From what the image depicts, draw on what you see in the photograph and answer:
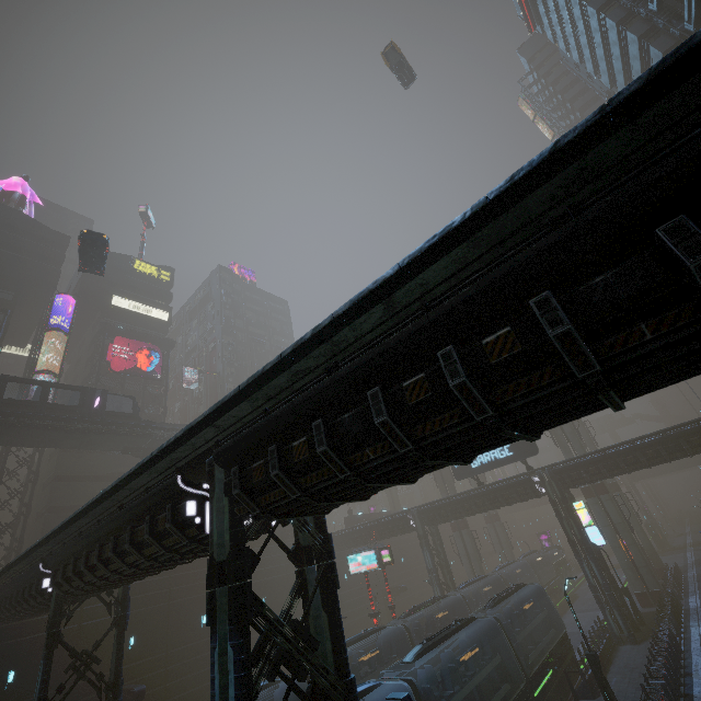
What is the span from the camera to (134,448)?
35.4 m

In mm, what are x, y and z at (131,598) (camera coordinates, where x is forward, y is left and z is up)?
(26828, 16726, -18989)

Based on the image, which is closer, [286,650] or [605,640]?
[286,650]

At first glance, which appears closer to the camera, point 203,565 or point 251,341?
point 203,565

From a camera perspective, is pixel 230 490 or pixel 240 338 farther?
pixel 240 338

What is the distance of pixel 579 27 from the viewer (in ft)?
116

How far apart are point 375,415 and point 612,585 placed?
3424 centimetres

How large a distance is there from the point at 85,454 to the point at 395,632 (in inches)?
1419

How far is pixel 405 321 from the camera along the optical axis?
541cm

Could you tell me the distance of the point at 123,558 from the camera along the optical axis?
11.1 m

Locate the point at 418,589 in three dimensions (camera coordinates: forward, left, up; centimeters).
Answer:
(4991, -975, -3408)

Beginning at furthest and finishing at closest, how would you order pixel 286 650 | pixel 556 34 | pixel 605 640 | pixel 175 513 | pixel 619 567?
pixel 619 567 → pixel 556 34 → pixel 605 640 → pixel 175 513 → pixel 286 650

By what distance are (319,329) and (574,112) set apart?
3078 inches

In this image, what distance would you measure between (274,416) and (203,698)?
33960 mm

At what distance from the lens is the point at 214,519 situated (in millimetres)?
8492

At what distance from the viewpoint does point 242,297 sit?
6969cm

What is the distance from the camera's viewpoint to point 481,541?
69562mm

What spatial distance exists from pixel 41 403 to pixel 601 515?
51.7 metres

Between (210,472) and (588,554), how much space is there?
3057cm

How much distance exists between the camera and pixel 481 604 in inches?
1172

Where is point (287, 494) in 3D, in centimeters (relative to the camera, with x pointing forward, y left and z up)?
(697, 125, -287)

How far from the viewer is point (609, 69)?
35.5 meters

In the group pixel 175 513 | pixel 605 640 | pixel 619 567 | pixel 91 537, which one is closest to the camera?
pixel 175 513
